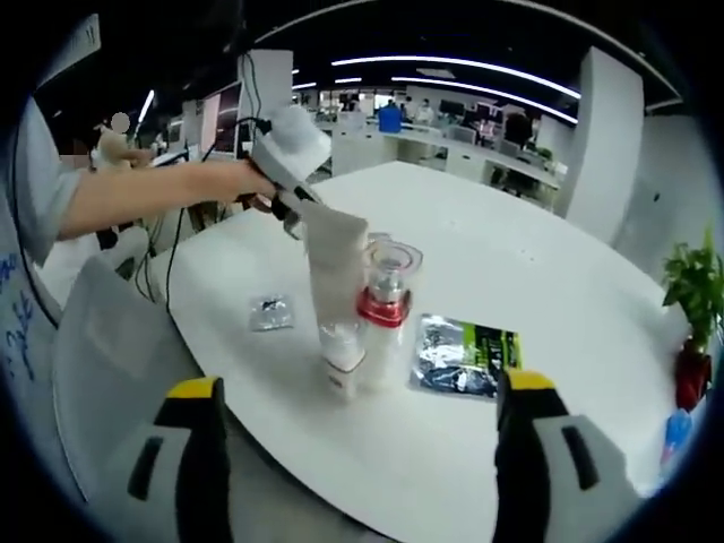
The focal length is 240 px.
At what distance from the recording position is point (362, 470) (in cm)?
16.6

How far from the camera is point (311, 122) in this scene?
0.189 metres

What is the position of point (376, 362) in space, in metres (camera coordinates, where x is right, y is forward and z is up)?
(0.014, 0.198, -0.081)

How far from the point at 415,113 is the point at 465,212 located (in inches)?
182.01

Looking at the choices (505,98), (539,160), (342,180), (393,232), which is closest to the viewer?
(393,232)

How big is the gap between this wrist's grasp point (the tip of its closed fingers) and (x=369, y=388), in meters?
0.136

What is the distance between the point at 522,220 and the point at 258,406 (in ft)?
2.811

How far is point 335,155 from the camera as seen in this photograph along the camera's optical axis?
285.2cm

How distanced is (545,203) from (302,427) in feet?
9.627

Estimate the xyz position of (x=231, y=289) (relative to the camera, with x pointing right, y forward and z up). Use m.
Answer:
(-0.215, 0.354, -0.031)

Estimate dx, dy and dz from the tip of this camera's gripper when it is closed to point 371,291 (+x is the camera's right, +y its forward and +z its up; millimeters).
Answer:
(-3, 41, 41)

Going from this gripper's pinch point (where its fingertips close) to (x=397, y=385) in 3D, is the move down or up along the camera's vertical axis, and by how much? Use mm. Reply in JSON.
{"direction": "down", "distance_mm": 74}

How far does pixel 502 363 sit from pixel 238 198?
15.10 inches

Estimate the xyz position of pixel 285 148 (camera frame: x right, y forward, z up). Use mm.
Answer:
(-70, 195, 115)

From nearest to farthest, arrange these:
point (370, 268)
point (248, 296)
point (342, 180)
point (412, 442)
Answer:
point (370, 268) → point (412, 442) → point (248, 296) → point (342, 180)

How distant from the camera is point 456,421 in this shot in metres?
0.204

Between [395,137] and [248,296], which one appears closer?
[248,296]

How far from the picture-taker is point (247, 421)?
194 millimetres

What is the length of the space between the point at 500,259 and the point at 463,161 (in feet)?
6.482

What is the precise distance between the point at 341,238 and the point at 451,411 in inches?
8.57

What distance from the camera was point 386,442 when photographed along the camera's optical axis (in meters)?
0.190

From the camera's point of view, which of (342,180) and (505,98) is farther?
(505,98)

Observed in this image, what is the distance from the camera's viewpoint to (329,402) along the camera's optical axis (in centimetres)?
22.5

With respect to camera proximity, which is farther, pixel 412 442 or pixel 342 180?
pixel 342 180

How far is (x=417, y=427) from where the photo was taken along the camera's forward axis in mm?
203

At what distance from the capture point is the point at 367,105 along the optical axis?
4200mm

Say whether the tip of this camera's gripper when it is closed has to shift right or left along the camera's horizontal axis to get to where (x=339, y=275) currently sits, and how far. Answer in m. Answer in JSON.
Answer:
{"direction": "left", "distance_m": 0.027}
